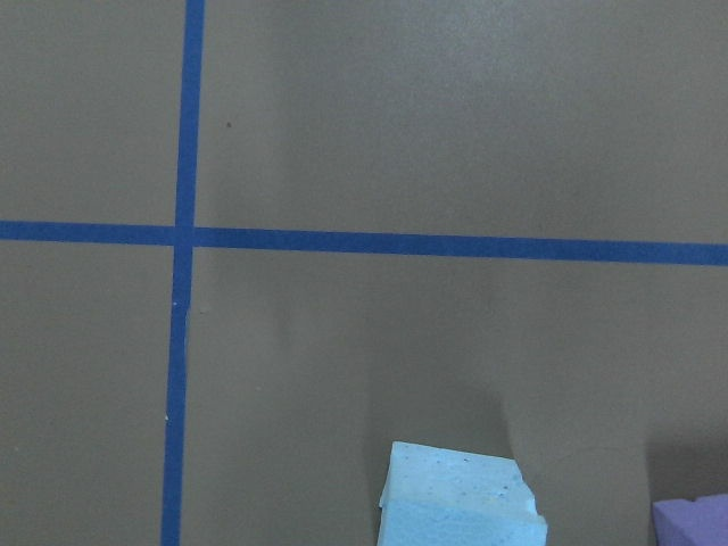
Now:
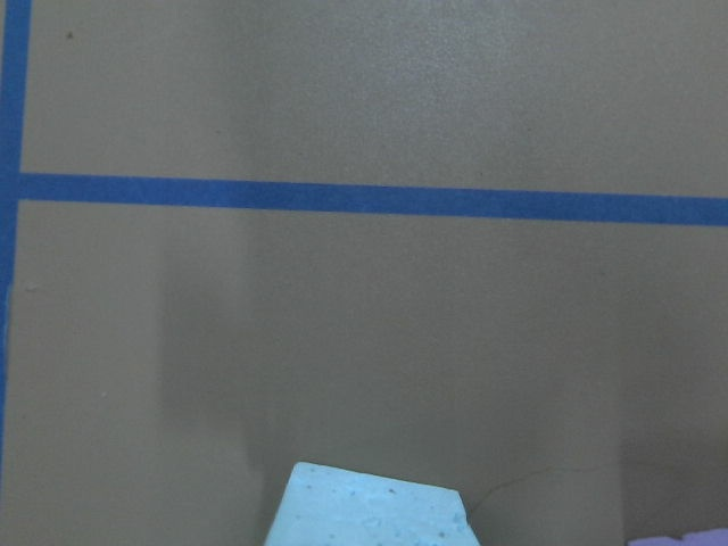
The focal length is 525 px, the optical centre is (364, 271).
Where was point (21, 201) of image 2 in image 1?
[195, 248]
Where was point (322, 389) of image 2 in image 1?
[419, 387]
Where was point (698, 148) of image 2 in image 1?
[710, 205]
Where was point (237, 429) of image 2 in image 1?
[356, 416]
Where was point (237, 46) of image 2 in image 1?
[353, 131]
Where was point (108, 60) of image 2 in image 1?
[257, 143]
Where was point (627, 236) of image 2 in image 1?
[653, 273]
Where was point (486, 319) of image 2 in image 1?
[543, 335]
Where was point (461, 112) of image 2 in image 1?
[524, 179]
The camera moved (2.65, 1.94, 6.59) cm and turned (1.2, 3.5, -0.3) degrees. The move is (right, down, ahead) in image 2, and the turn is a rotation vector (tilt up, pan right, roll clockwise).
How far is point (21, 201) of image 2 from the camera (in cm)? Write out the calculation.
Same point in image 1: (195, 248)
Lens distortion: small
Corrected for the turn = (195, 248) rotated by (-1.2, -3.5, 0.3) degrees = (159, 258)
Parallax in x = 159 - 21 = 138 px
Pixels from centre = 159 - 364 = -205 px
Depth = (focal length × move right - pixels from centre × move ahead) / parallax = (525 × 2.65 - (-205) × 6.59) / 138 = (1391.25 - (-1350.95)) / 138 = 2742.2 / 138 = 19.9 cm
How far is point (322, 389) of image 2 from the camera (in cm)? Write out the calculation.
Same point in image 1: (419, 387)
Lens distortion: small
Corrected for the turn = (419, 387) rotated by (-1.2, -3.5, 0.3) degrees = (386, 398)
Parallax in x = 386 - 322 = 64 px
Pixels from centre = 386 - 364 = 22 px
Depth = (focal length × move right - pixels from centre × move ahead) / parallax = (525 × 2.65 - 22 × 6.59) / 64 = (1391.25 - 144.98) / 64 = 1246.27 / 64 = 19.5 cm
